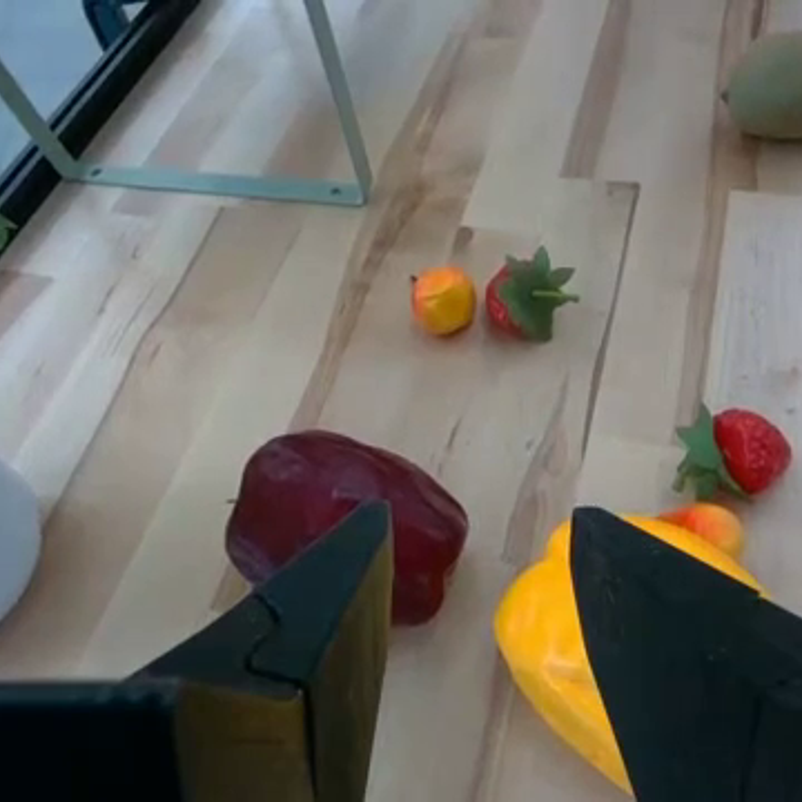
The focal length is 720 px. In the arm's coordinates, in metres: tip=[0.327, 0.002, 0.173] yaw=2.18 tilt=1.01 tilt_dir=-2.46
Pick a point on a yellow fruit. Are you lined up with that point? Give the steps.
Yellow fruit: at (546, 631)
Going straight down, the gripper lands at: (506, 765)
Gap right in the image ~ 0.015 m
Gap up in the image ~ 0.023 m
Image right, in the arm's axes = (cos(yaw), sin(yaw)) = (cos(2.18), sin(2.18)) = (-0.572, 0.820)
Image up, in the arm's axes = (-sin(yaw), cos(yaw)) = (-0.820, -0.572)
Move = gap right * image right + gap up * image up = 0.015 * (-0.572, 0.820) + 0.023 * (-0.820, -0.572) = (-0.027, -0.001) m
Goal = tip + move = (0.327, 0.002) + (-0.027, -0.001) = (0.300, 0.001) m
Distance to move = sqrt((-0.027)**2 + (-0.001)**2) = 0.027 m
Lined up (within 0.02 m)? 0.027 >= 0.02, so no
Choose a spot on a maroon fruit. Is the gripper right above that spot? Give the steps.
Maroon fruit: at (310, 493)
Going straight down, the gripper lands at: (506, 765)
Gap right in the image ~ -0.057 m
Gap up in the image ~ 0.072 m
Image right, in the arm's axes = (cos(yaw), sin(yaw)) = (cos(2.18), sin(2.18)) = (-0.572, 0.820)
Image up, in the arm's axes = (-sin(yaw), cos(yaw)) = (-0.820, -0.572)
Move = gap right * image right + gap up * image up = -0.057 * (-0.572, 0.820) + 0.072 * (-0.820, -0.572) = (-0.026, -0.088) m
Goal = tip + move = (0.327, 0.002) + (-0.026, -0.088) = (0.301, -0.086) m
Distance to move = sqrt((-0.026)**2 + (-0.088)**2) = 0.092 m
Lined up (within 0.02 m)? 0.092 >= 0.02, so no
